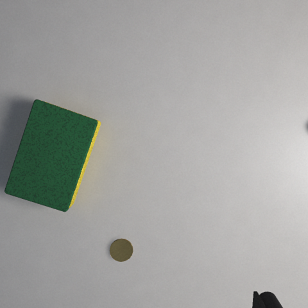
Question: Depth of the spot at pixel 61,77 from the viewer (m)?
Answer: 0.29 metres

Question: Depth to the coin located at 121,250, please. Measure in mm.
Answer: 302 millimetres

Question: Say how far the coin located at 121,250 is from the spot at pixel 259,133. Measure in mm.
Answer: 188 millimetres

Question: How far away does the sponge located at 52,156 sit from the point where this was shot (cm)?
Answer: 26 centimetres

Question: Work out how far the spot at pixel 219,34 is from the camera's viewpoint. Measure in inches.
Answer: 11 inches

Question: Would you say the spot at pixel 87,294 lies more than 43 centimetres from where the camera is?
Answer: no

